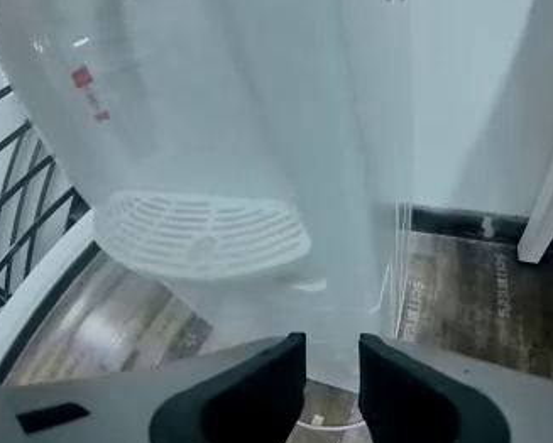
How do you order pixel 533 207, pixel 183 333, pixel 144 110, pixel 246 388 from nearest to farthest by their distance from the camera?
pixel 246 388, pixel 144 110, pixel 533 207, pixel 183 333

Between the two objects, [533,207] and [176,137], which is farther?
[533,207]

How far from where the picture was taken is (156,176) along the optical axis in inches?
7.67

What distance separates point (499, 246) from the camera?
0.500m

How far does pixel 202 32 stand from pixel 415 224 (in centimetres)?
65.9

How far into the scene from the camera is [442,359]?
7.3 centimetres

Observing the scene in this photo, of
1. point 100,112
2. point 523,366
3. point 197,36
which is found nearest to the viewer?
point 197,36

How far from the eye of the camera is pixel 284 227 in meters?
0.137

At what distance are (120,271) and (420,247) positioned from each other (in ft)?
3.405

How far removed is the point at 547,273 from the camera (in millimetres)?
400

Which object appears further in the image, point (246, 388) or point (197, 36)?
point (197, 36)

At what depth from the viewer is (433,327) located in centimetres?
44.9

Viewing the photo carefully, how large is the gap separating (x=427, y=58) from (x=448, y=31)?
0.061 meters

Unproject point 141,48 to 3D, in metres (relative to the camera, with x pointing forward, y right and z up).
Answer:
(0.115, -0.073, 0.087)

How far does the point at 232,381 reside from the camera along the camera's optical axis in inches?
2.69

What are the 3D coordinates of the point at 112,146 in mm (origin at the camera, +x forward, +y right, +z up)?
(198, -137, 60)

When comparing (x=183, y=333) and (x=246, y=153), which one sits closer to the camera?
(x=246, y=153)

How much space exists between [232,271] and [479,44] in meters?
0.494

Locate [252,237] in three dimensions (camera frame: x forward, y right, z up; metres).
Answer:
(0.141, -0.013, -0.009)

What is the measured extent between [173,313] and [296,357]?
2.368 ft

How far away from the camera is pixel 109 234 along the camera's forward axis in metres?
0.201

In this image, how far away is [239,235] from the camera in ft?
0.480

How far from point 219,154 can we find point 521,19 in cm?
49.1
